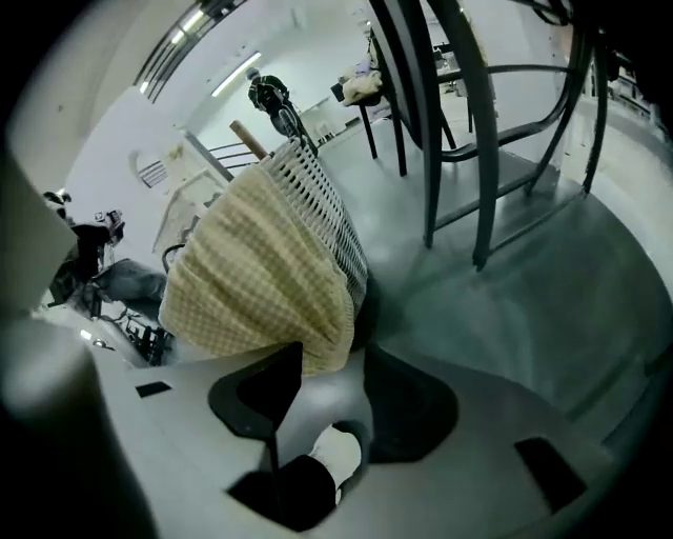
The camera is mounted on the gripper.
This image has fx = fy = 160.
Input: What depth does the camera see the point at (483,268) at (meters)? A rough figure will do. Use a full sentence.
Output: Seen from the camera, the point at (483,268) lies at a depth of 0.34 m.
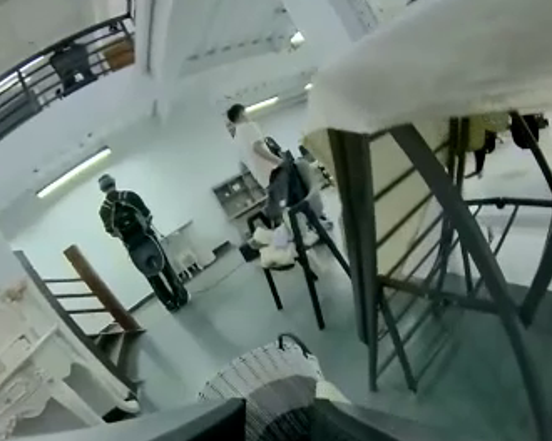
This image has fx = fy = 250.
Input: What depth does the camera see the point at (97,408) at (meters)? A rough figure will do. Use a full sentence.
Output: Seen from the camera, the point at (97,408) lies at a depth of 1.13 m.
